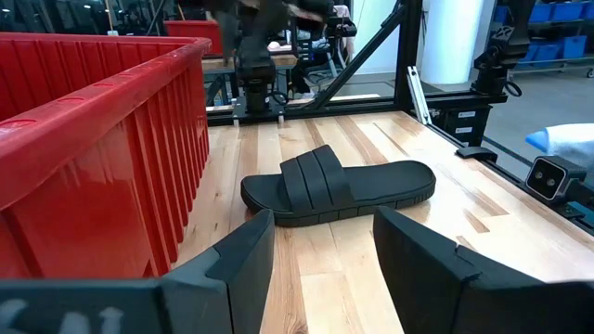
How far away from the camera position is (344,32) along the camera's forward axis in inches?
82.80

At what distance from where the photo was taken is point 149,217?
235 millimetres

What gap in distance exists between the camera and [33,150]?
0.091 metres

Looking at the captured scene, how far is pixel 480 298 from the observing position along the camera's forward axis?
0.054m

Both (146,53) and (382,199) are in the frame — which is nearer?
(382,199)

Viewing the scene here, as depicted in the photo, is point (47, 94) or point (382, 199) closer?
point (382, 199)

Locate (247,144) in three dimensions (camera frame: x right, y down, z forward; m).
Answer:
(-0.107, -0.053, 0.615)

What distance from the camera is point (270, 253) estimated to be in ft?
0.317

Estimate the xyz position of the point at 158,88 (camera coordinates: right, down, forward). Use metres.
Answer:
(-0.106, -0.061, 0.224)

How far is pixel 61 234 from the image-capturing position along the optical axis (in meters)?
0.120

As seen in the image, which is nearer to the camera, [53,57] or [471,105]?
[53,57]

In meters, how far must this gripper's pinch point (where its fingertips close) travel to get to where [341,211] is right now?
0.262

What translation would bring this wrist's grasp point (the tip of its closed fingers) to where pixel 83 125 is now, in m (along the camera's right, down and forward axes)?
(-0.097, -0.037, 0.009)

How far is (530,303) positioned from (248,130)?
67.4cm

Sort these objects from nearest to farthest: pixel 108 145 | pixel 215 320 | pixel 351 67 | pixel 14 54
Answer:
pixel 215 320, pixel 108 145, pixel 14 54, pixel 351 67

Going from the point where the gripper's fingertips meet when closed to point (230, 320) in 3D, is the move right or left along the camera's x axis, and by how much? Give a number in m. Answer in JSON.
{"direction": "left", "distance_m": 0.024}

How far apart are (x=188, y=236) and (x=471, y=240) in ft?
1.065

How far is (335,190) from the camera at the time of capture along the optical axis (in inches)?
14.27

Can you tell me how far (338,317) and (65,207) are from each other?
8.47 inches

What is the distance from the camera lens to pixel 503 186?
1.402ft

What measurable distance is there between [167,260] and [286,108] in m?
0.548

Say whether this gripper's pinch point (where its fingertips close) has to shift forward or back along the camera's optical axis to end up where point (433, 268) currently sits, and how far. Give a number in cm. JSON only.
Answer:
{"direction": "back", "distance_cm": 4.1}

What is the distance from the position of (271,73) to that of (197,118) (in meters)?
0.281

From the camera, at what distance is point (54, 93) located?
49.0 cm

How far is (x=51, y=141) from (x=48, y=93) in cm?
52.4

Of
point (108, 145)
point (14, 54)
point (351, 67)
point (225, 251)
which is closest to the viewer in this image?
point (225, 251)

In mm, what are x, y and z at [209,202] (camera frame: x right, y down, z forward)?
(-128, 46, 425)
